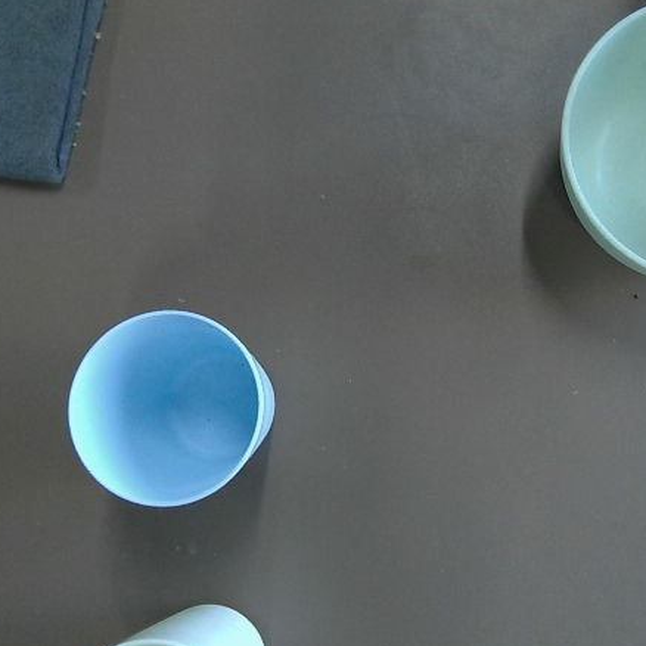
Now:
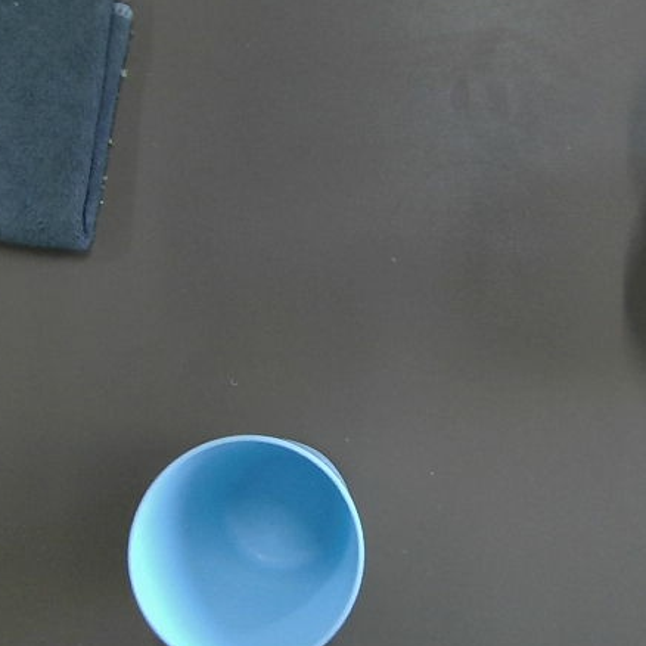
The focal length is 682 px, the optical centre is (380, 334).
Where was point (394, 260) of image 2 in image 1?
[324, 197]
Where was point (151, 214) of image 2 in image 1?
[116, 155]
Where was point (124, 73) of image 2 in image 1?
[98, 35]
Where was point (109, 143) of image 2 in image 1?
[83, 94]
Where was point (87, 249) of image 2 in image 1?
[60, 183]
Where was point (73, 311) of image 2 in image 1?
[45, 236]
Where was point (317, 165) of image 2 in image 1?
[260, 115]
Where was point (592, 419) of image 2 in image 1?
[491, 337]
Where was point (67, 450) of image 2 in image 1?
[35, 355]
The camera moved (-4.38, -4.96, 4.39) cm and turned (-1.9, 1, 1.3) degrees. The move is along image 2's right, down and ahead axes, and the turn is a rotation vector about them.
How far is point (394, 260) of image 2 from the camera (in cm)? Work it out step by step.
Match in image 1: (324, 197)
Lens distortion: small
With the camera's turn undone = (324, 197) rotated by (1.9, -1, -1.3) degrees = (308, 175)
Shift in x = 308 - 394 = -86 px
Pixels from centre = 308 - 380 = -72 px
Depth = (focal length · move right - pixels from centre · move ahead) / shift = (682 · (-4.38) - (-72) · 4.39) / (-86) = (-2987.16 - (-316.08)) / (-86) = -2671.08 / (-86) = 31.1 cm
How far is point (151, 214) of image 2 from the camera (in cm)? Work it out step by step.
Match in image 1: (116, 155)
Lens distortion: small
With the camera's turn undone = (116, 155) rotated by (1.9, -1, -1.3) degrees = (95, 136)
Shift in y = 136 - 214 = -78 px
Pixels from centre = 136 - 334 = -198 px
Depth = (focal length · move down - pixels from centre · move ahead) / shift = (682 · (-4.96) - (-198) · 4.39) / (-78) = (-3382.72 - (-869.22)) / (-78) = -2513.5 / (-78) = 32.2 cm
